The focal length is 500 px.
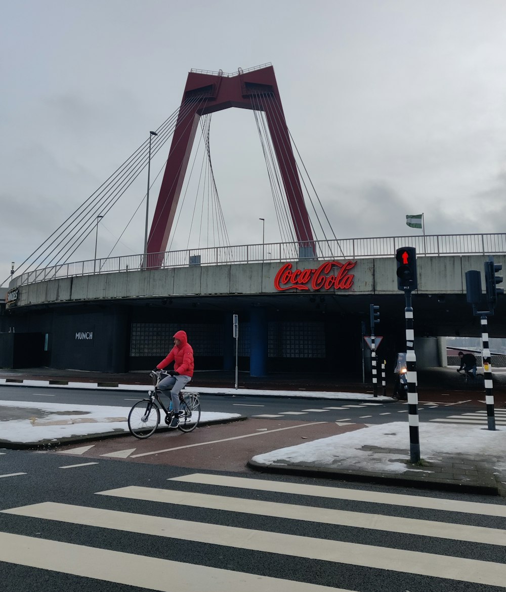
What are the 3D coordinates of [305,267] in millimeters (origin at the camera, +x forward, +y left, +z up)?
(24672, -2594, 1391)

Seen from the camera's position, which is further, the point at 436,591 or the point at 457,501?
the point at 457,501

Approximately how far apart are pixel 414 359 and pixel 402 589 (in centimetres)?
394

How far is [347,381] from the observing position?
28.7 meters

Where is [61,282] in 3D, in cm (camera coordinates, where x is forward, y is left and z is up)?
(3188, 1225, 89)

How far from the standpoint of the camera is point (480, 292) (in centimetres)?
970

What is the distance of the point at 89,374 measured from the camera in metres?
33.6

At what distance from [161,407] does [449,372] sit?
4090 cm

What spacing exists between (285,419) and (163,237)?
2465cm

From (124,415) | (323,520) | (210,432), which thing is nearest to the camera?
(323,520)

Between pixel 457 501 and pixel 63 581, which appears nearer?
pixel 63 581

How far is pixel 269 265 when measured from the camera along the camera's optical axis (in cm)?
2544

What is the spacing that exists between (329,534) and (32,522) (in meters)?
2.55

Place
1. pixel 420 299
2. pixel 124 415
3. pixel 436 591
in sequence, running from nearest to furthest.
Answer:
pixel 436 591 < pixel 124 415 < pixel 420 299

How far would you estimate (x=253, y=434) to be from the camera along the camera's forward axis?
963 centimetres

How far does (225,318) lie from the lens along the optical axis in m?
37.5

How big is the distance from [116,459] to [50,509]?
2.46 meters

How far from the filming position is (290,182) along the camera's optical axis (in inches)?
1334

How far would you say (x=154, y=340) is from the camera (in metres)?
36.2

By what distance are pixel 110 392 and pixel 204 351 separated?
16652mm

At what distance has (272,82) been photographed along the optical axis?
37812mm

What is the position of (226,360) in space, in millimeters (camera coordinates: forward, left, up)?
(38125, 1994, -4937)

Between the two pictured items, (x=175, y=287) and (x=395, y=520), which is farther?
(x=175, y=287)
